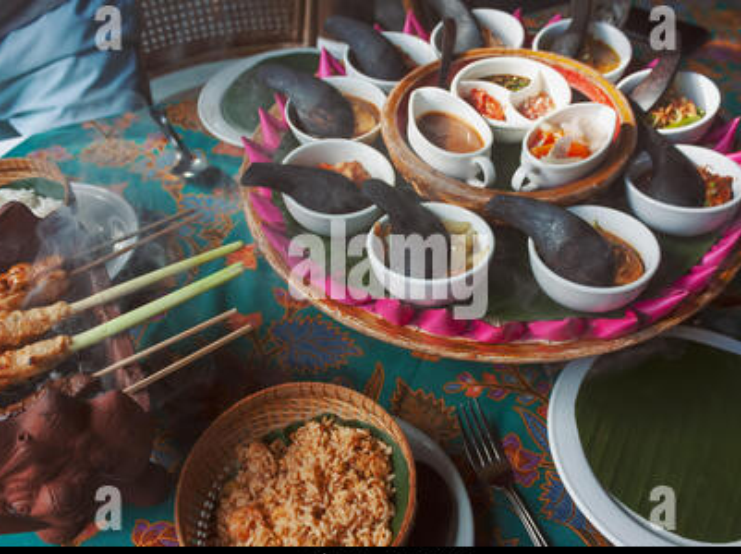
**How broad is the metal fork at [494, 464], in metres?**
Around 0.029m across.

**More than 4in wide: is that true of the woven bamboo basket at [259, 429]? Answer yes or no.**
yes

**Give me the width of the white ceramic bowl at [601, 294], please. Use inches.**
That'd be about 4.0in.

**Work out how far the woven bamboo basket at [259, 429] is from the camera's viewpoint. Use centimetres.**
Roughly 61.2cm.

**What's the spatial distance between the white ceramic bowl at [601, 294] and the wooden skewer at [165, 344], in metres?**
About 0.360m.

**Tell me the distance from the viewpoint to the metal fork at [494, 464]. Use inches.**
I'd say 24.4in.

